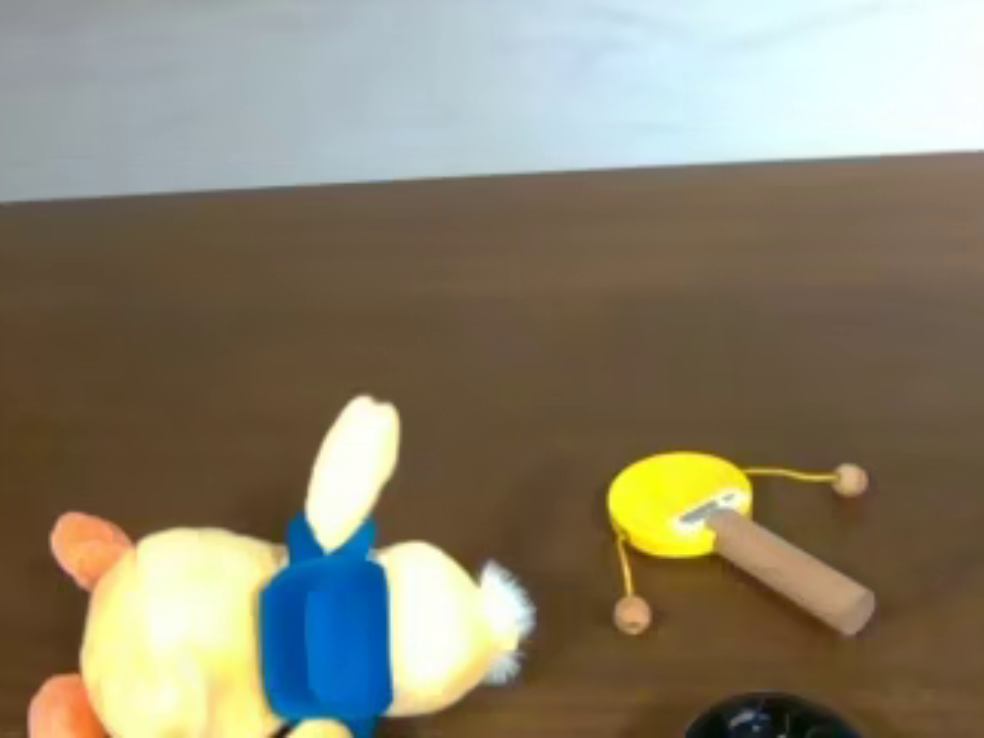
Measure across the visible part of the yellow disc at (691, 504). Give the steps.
Actual size ≈ 4.9 cm
Opposite edges: (607, 504), (750, 504)
Size in the image = 750 - 607 = 143 px
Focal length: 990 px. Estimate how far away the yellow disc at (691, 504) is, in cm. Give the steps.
Distance from the camera = focal length × actual size / size in the image = 990 × 4.9 / 143 = 33.9 cm
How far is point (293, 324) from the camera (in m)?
0.503
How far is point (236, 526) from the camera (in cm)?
38.1
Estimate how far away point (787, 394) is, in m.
0.404
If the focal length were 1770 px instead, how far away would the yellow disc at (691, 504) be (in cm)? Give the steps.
Distance from the camera = focal length × actual size / size in the image = 1770 × 4.9 / 143 = 60.7 cm
